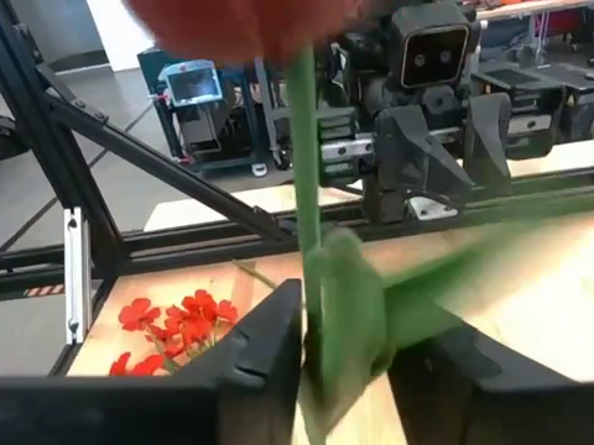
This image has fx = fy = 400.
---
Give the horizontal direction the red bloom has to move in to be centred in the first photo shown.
Right.
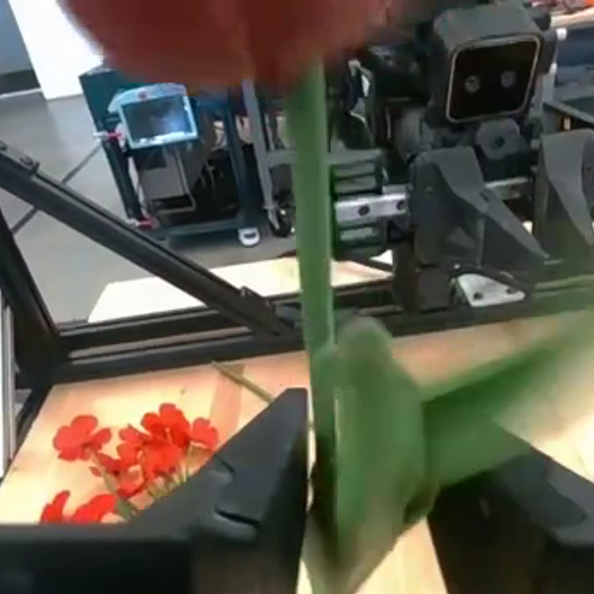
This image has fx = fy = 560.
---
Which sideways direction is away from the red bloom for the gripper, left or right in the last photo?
Right.
